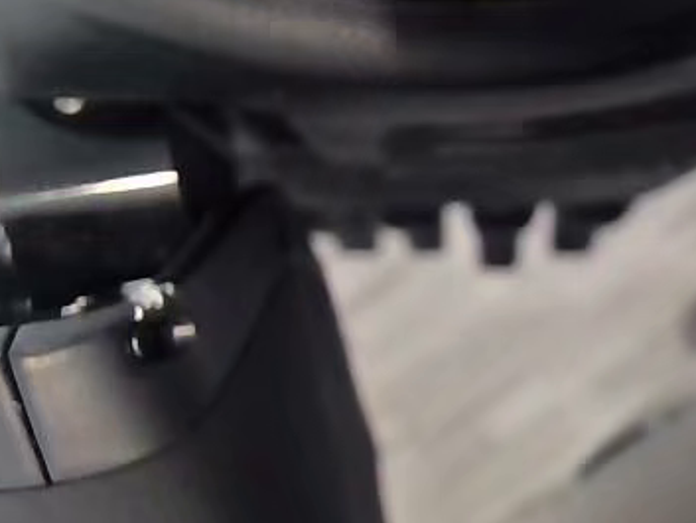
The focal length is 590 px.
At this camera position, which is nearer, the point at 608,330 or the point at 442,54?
the point at 442,54

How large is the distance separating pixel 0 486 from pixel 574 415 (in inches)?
22.79

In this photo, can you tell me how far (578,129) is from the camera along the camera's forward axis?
55 millimetres

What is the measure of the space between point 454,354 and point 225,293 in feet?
1.909

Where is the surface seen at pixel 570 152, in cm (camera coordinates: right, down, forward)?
(2.2, -1.1, 5.7)

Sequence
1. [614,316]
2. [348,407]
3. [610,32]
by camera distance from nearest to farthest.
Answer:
1. [610,32]
2. [348,407]
3. [614,316]

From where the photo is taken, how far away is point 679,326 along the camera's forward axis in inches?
20.32

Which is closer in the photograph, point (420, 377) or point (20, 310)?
point (20, 310)

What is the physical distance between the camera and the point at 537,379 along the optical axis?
578 mm

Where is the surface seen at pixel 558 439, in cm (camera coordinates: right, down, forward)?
(21.2, 17.8, 56.8)

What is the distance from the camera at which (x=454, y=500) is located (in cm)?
62.3

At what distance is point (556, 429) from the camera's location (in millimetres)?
569

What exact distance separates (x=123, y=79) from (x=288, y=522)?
4.6cm

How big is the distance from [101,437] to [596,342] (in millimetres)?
563

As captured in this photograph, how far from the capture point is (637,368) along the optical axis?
1.747 feet

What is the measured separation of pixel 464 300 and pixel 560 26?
0.577 meters

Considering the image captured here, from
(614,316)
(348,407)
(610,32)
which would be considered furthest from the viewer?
(614,316)

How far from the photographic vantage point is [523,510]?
586 millimetres

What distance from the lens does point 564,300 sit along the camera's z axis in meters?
0.565

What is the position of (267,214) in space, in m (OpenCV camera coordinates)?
(-0.008, -0.005, 0.064)

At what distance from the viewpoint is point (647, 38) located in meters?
0.049

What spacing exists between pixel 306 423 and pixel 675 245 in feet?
1.789

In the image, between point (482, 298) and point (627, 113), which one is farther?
point (482, 298)
